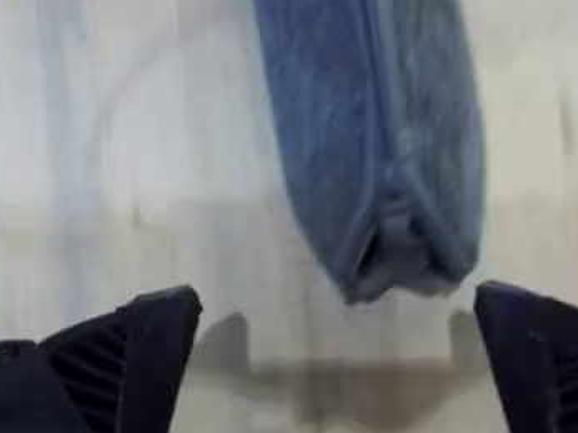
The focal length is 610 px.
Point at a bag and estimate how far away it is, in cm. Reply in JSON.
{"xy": [375, 119], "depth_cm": 21.0}
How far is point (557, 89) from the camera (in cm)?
29.4
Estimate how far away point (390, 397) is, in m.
0.28
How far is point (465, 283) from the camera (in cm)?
28.9
